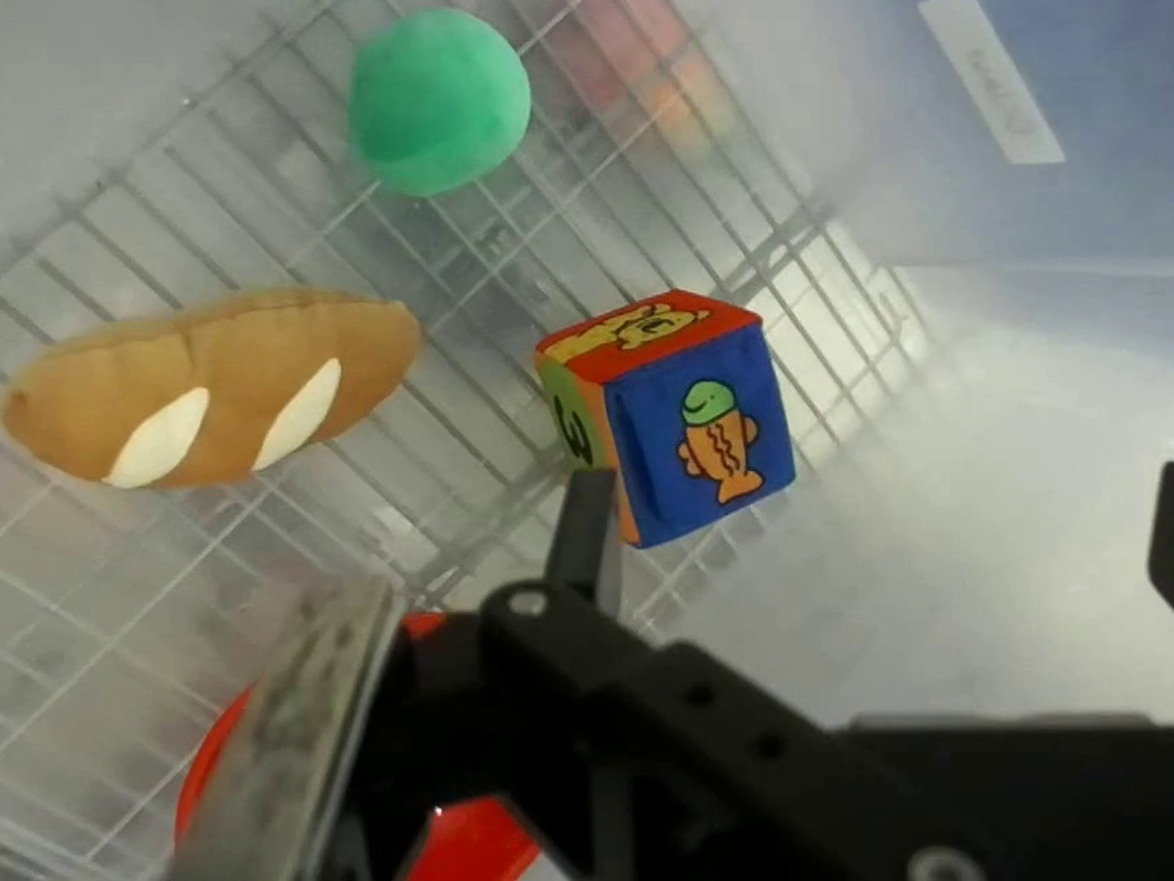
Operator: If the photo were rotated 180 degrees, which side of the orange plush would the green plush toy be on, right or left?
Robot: Left.
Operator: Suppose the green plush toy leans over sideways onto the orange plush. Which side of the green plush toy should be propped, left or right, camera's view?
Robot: Left.
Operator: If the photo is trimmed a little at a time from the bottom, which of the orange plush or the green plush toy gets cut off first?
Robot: The orange plush.
